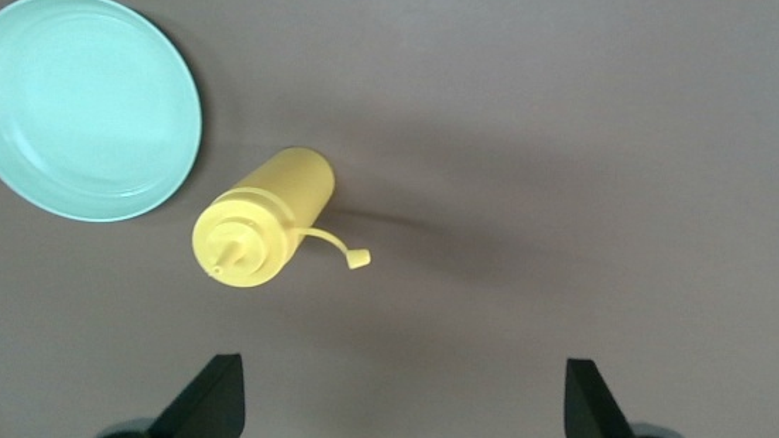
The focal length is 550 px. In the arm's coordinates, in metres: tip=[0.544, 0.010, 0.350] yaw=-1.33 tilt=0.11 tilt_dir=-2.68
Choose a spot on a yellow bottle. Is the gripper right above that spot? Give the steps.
Yellow bottle: pixel (258, 219)
Where the gripper would land: (421, 152)
Error right in the image ≈ -0.103 m
Error up in the image ≈ -0.011 m
Image right, in the arm's axes = (cos(yaw), sin(yaw)) = (cos(-1.33), sin(-1.33)) = (0.238, -0.971)
Image up, in the arm's axes = (-sin(yaw), cos(yaw)) = (0.971, 0.238)
Move = error right · image right + error up · image up = -0.103 · (0.238, -0.971) + (-0.011) · (0.971, 0.238) = (-0.035, 0.097) m
Target = tip + move = (0.544, 0.010) + (-0.035, 0.097) = (0.509, 0.107) m
Length of the move = √((-0.035)² + 0.097²) = 0.103 m
Lined up (within 0.02 m)? 0.103 ≥ 0.02, so no
